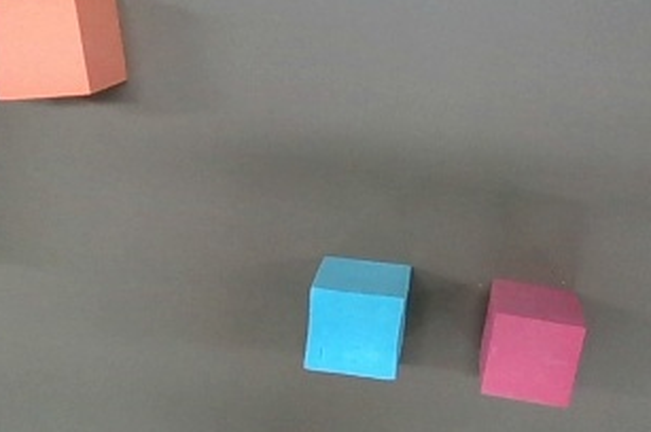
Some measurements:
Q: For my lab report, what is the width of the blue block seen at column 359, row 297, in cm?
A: 6.1
